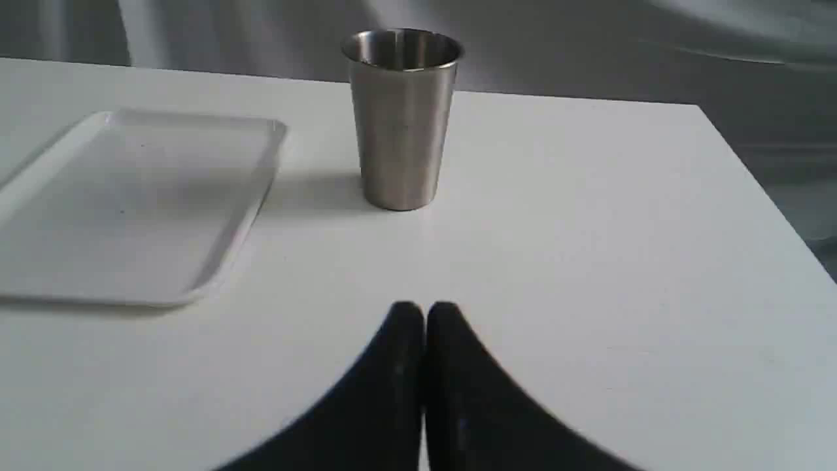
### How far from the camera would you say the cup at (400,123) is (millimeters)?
411

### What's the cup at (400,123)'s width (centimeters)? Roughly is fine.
7

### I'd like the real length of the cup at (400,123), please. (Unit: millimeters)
138

